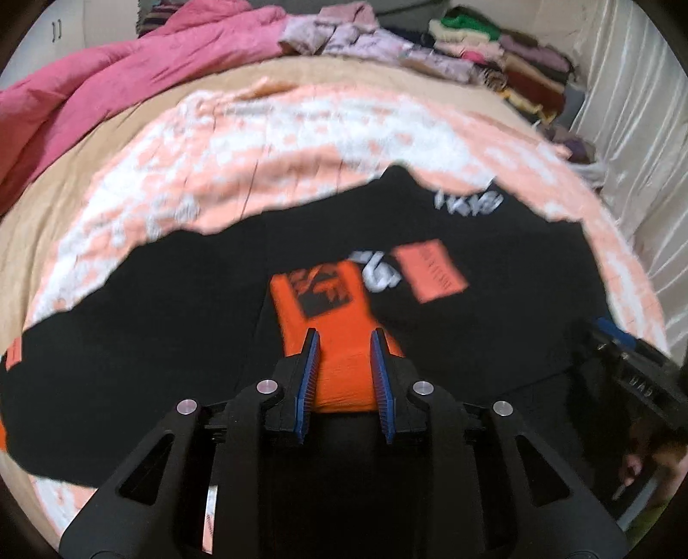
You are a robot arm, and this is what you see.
- estimated depth of the black sweatshirt located at (171, 323): 0.125 m
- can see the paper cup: 0
- depth reading for the point at (288, 248): 0.170 m
